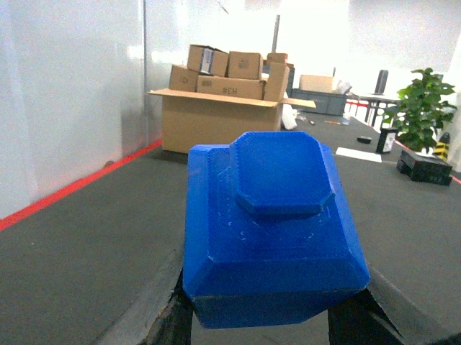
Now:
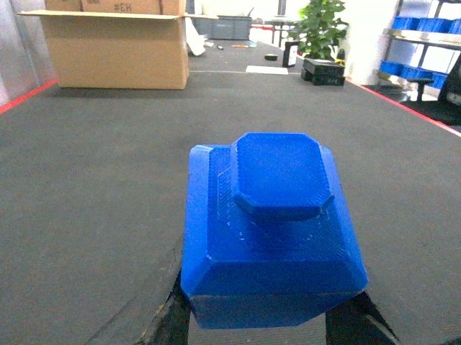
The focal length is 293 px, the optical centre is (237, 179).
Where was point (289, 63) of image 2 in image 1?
[384, 150]
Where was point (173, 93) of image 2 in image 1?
hidden
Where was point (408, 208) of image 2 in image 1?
out of view
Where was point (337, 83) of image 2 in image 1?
[441, 182]
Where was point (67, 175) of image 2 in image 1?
[146, 250]
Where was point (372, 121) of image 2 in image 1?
out of view
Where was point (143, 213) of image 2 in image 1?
hidden
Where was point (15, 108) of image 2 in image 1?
[124, 166]
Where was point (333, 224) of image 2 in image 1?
on the gripper
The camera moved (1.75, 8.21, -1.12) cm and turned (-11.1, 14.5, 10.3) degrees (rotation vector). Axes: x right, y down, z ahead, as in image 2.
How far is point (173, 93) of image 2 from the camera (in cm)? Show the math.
Same point in image 1: hidden, so can't triangulate
Depth by eye ≈ 105.4 cm
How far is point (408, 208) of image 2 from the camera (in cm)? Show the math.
Same point in image 1: out of view, so can't triangulate
Depth by eye ≈ 49.3 cm
